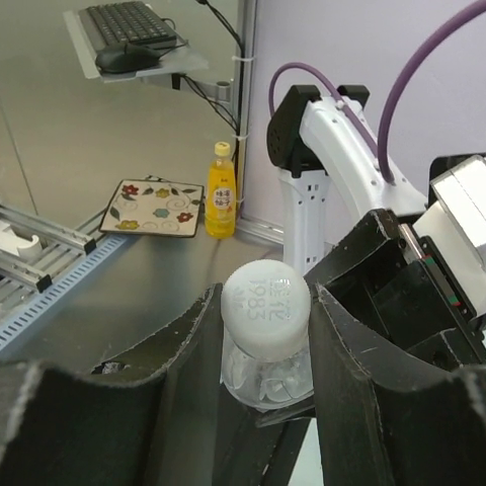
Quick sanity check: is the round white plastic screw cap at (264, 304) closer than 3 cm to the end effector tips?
Yes.
